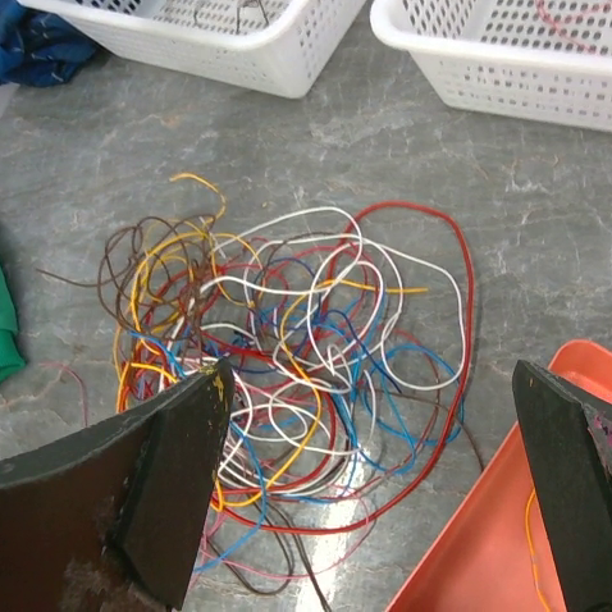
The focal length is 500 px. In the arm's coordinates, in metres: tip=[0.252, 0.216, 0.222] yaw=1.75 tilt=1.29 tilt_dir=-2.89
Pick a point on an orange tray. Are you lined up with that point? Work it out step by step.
Orange tray: pixel (476, 567)
Going straight down, the gripper lands at: (456, 459)
Offset right in the picture ≈ 0.007 m
Offset up in the picture ≈ -0.065 m
Picture right, in the arm's axes = (cos(yaw), sin(yaw)) = (cos(1.75), sin(1.75)) = (-0.178, 0.984)
Picture up, in the arm's axes = (-sin(yaw), cos(yaw)) = (-0.984, -0.178)
Move = offset right × picture right + offset up × picture up = 0.007 × (-0.178, 0.984) + (-0.065) × (-0.984, -0.178) = (0.063, 0.018) m
New position = tip + move = (0.252, 0.216) + (0.063, 0.018) = (0.315, 0.234) m
Length of the move = √(0.063² + 0.018²) = 0.066 m
Lined up (within 0.02 m)? 0.066 ≥ 0.02, so no
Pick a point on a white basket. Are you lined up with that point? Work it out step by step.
White basket: pixel (590, 68)
Going straight down, the gripper lands at: (456, 459)
Offset right in the picture ≈ 0.107 m
Offset up in the picture ≈ 0.203 m
Picture right, in the arm's axes = (cos(yaw), sin(yaw)) = (cos(1.75), sin(1.75)) = (-0.178, 0.984)
Picture up, in the arm's axes = (-sin(yaw), cos(yaw)) = (-0.984, -0.178)
Move = offset right × picture right + offset up × picture up = 0.107 × (-0.178, 0.984) + 0.203 × (-0.984, -0.178) = (-0.219, 0.069) m
New position = tip + move = (0.252, 0.216) + (-0.219, 0.069) = (0.033, 0.285) m
Length of the move = √((-0.219)² + 0.069²) = 0.230 m
Lined up (within 0.02 m)? 0.230 ≥ 0.02, so no
